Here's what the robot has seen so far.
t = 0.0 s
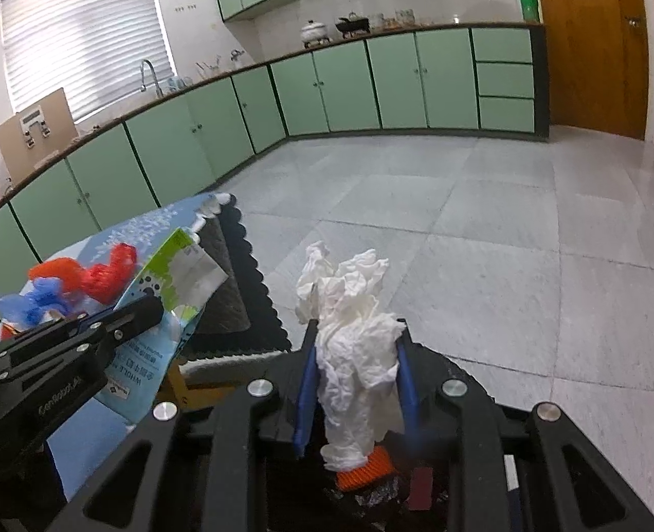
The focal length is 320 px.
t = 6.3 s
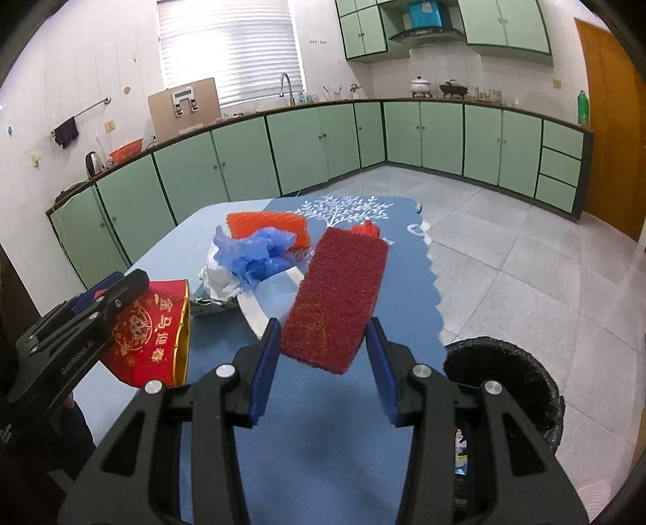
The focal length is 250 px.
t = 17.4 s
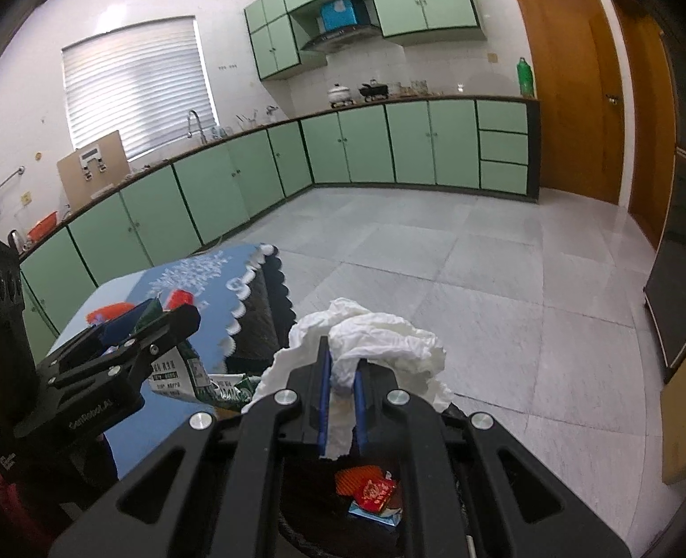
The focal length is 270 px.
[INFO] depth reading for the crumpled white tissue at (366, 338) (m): 0.11
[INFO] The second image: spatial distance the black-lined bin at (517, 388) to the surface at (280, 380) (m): 0.49
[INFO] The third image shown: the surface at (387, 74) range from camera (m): 2.01
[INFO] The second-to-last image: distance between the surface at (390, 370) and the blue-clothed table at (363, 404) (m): 0.13
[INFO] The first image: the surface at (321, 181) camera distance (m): 1.70
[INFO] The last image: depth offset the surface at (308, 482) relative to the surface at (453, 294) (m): -0.61
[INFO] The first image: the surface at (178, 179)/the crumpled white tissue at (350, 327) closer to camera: crumpled white tissue at (350, 327)
